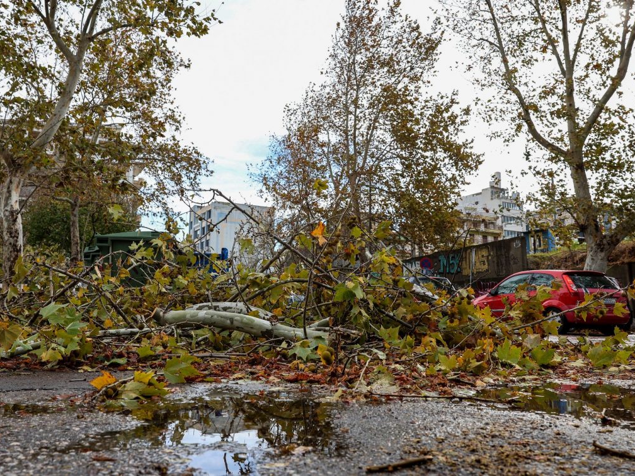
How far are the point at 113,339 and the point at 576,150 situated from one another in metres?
18.3

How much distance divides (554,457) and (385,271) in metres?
3.32

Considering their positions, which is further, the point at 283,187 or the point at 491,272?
the point at 283,187

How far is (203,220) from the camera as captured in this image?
17.2 feet

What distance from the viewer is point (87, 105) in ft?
54.0

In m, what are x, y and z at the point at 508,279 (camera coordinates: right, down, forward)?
(4.84, 1.06, 13.31)

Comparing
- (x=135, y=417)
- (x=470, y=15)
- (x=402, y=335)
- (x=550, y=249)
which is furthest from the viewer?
(x=550, y=249)

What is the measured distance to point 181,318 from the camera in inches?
201

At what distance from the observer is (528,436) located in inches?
86.4

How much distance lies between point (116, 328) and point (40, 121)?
33.9 feet

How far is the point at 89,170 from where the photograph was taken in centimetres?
1143

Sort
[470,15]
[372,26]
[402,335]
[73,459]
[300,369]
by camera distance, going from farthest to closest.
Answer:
1. [372,26]
2. [470,15]
3. [402,335]
4. [300,369]
5. [73,459]

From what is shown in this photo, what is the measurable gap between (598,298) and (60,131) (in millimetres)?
12204

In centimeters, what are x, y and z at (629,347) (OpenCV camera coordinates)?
(287, 101, 488)

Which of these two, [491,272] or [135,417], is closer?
[135,417]

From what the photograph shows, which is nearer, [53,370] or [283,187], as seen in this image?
[53,370]

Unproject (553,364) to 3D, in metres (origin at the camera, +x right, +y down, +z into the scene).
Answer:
(2.12, 1.14, 4.73)

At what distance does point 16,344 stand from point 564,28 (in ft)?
67.0

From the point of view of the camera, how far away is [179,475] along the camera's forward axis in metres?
1.64

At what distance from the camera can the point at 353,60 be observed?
81.9ft

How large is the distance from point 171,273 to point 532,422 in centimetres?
446

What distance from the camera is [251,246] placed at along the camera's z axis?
5.73 metres

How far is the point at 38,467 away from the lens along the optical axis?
1678 mm
